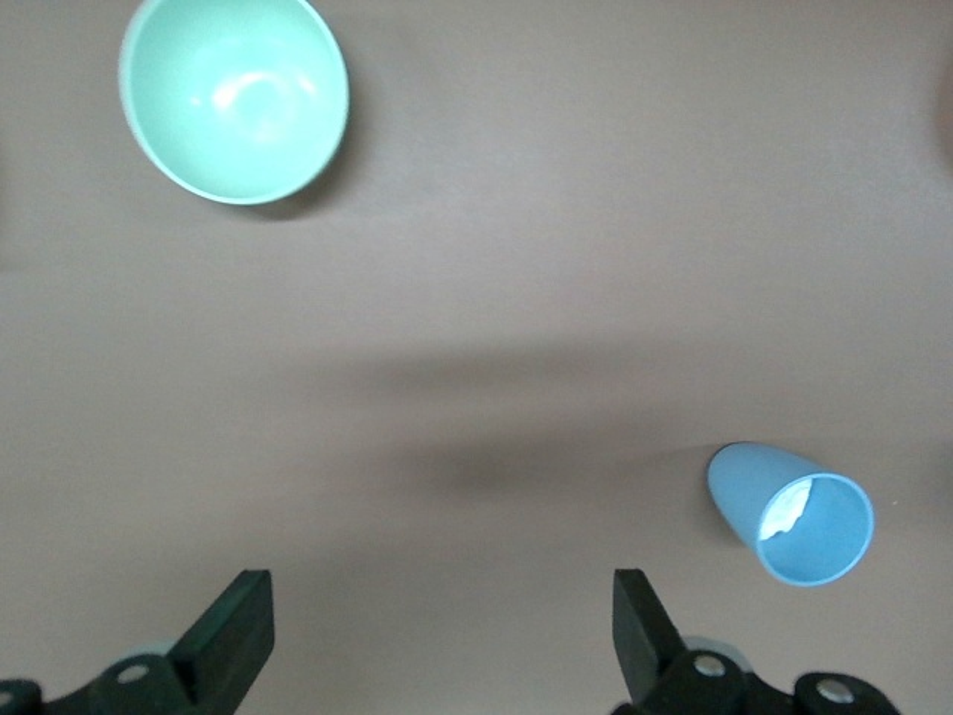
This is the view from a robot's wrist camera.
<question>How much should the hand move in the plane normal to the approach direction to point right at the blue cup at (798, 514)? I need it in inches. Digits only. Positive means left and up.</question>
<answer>-10.1, -3.1</answer>
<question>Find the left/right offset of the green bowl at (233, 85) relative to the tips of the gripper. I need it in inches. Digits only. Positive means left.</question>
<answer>6.2</answer>
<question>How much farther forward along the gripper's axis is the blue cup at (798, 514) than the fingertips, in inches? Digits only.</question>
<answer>10.9</answer>
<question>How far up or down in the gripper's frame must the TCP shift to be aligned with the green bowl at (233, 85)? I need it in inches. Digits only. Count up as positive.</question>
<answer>9.0</answer>
